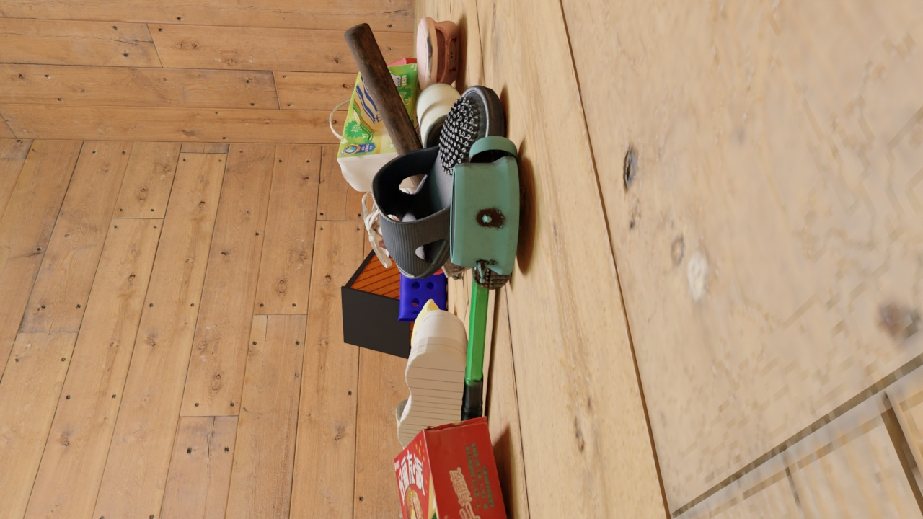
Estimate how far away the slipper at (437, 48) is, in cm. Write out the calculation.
Edge pixels: (424, 16), (424, 88)
True span across the view ~ 10.6 cm
Span in pixels = 88 - 16 = 72 px
Focal length ~ 660 px
Depth = focal length * true span / span in pixels = 660 * 10.6 / 72 = 97.2 cm
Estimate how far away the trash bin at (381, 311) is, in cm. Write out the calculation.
Edge pixels: (373, 252), (377, 351)
True span across the view ~ 20.3 cm
Span in pixels = sqrt((377 - 373)**2 + (351 - 252)**2) = 99 px
Depth = focal length * true span / span in pixels = 660 * 20.3 / 99 = 135.3 cm
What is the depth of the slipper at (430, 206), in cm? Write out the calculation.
Edge pixels: (486, 87), (401, 271)
True span across the view ~ 20.2 cm
Span in pixels = sqrt((486 - 401)**2 + (271 - 87)**2) = 203 px
Depth = focal length * true span / span in pixels = 660 * 20.2 / 203 = 65.7 cm
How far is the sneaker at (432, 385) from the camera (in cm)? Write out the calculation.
Edge pixels: (424, 308), (403, 447)
True span across the view ~ 18.4 cm
Span in pixels = sqrt((424 - 403)**2 + (447 - 308)**2) = 141 px
Depth = focal length * true span / span in pixels = 660 * 18.4 / 141 = 86.1 cm
